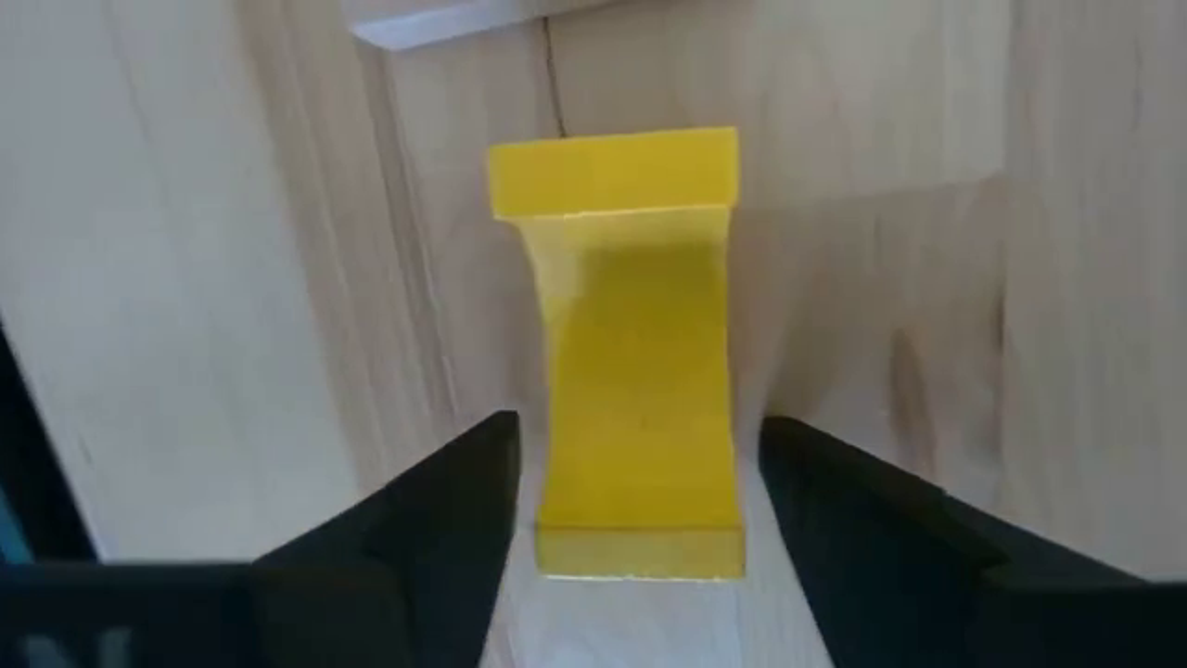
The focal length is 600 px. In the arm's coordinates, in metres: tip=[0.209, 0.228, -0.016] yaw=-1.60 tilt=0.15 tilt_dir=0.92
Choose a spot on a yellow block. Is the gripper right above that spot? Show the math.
Yellow block: pixel (640, 353)
Where the gripper would land: (646, 428)
Gap right in the image ≈ -0.001 m
Gap up in the image ≈ 0.020 m
Image right, in the arm's axes = (cos(yaw), sin(yaw)) = (cos(-1.60), sin(-1.60)) = (-0.029, -1.000)
Image up, in the arm's axes = (-sin(yaw), cos(yaw)) = (1.000, -0.029)
Move = gap right × image right + gap up × image up = -0.001 × (-0.029, -1.000) + 0.020 × (1.000, -0.029) = (0.020, 0.000) m
Goal = tip + move = (0.209, 0.228) + (0.020, 0.000) = (0.229, 0.228) m
Length of the move = √(0.020² + 0.000²) = 0.02000 m
Lined up (within 0.02 m)? 0.02000 ≥ 0.02, so no
